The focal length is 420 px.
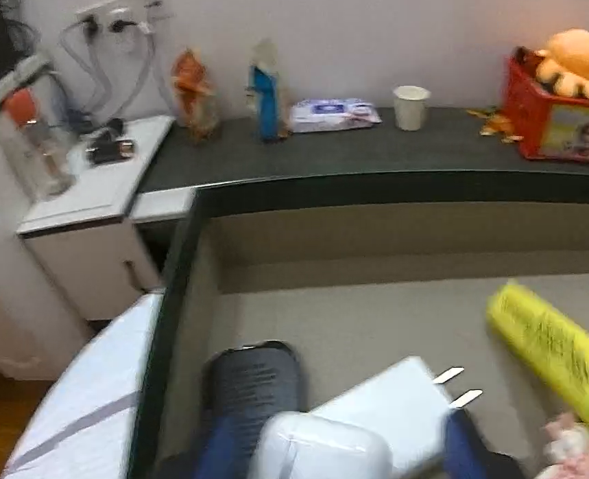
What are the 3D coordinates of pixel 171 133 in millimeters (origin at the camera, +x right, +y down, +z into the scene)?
(-315, -277, 1032)

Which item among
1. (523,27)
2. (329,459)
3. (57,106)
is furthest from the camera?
(57,106)

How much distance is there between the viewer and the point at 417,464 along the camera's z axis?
12.5 centimetres

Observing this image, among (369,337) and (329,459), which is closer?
(329,459)

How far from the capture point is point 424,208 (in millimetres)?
196

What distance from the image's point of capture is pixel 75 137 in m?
1.036

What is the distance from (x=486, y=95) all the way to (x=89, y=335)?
4.043ft

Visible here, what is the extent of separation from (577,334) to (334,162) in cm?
73.8

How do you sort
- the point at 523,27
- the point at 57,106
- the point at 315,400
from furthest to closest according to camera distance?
the point at 57,106 → the point at 523,27 → the point at 315,400

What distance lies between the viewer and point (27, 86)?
85.1cm

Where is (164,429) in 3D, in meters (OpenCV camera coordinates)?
(-0.049, 0.066, 0.137)

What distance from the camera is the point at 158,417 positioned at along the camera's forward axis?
136 mm

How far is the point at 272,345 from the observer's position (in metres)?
0.177

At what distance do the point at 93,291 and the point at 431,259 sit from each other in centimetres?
94.9

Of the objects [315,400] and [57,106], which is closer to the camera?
[315,400]

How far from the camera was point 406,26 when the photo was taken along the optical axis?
861 millimetres

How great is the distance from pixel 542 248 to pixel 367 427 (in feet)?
0.470

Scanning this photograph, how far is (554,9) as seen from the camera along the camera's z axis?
75.7 cm

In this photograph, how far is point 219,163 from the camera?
90.1 centimetres

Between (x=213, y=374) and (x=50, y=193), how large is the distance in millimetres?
896

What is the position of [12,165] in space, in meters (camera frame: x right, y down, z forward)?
(-0.644, -0.194, 0.806)

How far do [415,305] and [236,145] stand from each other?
0.809 meters

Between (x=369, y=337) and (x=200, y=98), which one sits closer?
(x=369, y=337)
